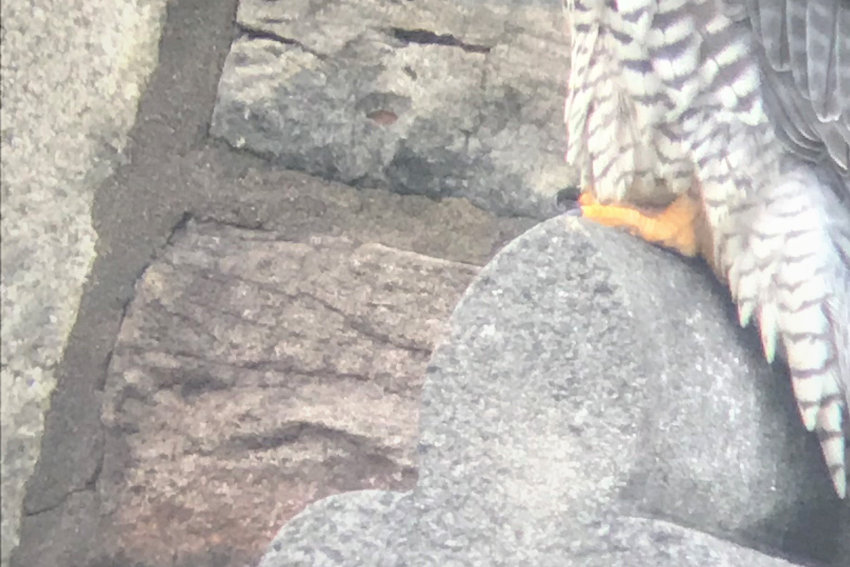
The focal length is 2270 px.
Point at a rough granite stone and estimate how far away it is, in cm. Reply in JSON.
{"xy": [404, 69], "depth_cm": 83.9}
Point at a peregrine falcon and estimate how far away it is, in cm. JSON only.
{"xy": [786, 2], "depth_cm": 70.7}
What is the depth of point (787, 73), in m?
0.70
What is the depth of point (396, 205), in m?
0.83
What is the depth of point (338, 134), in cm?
83.6
